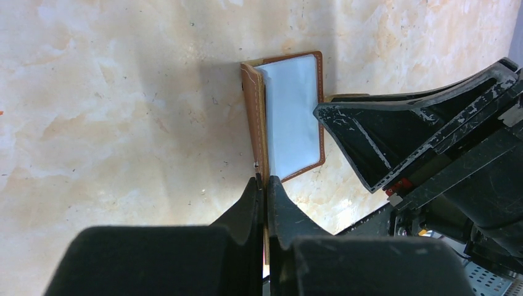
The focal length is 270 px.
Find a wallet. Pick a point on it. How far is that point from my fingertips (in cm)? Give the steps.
Where the fingertips would meet: at (265, 182), depth ~ 14.9 cm
Wallet: at (282, 79), depth ~ 20.6 cm
Forward = object depth - fingertip depth = 20.6 - 14.9 = 5.7 cm
Right of the fingertips ~ 1.3 cm
Down from the fingertips ~ -7.2 cm
Straight-line distance = sqrt(forward**2 + right**2 + down**2) = sqrt(5.7**2 + 1.3**2 + (-7.2)**2) = 9.3 cm
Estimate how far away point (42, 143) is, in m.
0.136
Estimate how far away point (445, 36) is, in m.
0.340
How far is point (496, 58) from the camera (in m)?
0.460
